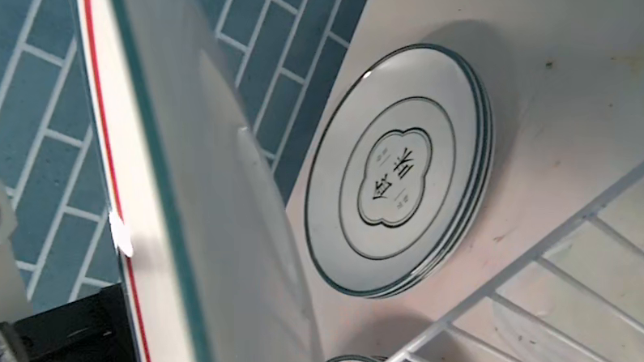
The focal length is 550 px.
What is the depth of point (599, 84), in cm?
35.4
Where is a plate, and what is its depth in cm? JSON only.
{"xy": [401, 161], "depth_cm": 46.0}
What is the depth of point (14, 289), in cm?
25.7
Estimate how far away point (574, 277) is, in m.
0.329
